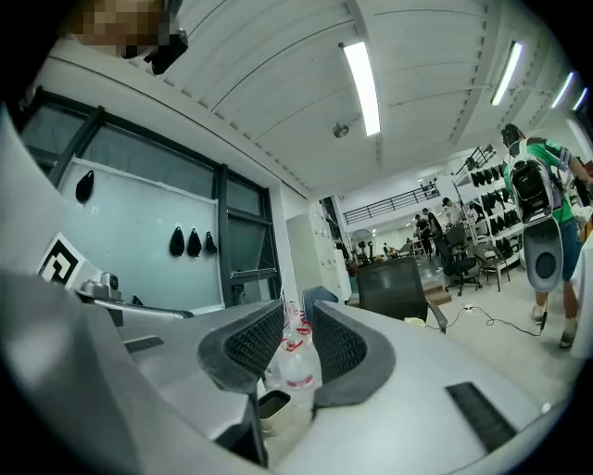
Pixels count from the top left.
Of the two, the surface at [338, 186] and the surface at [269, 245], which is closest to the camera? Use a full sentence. Between the surface at [338, 186] and the surface at [269, 245], the one closer to the camera is the surface at [269, 245].
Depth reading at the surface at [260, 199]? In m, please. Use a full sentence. By my estimate, the surface at [260, 199] is 2.52 m from the camera.
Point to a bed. I don't see a bed.
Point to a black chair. [394, 284]
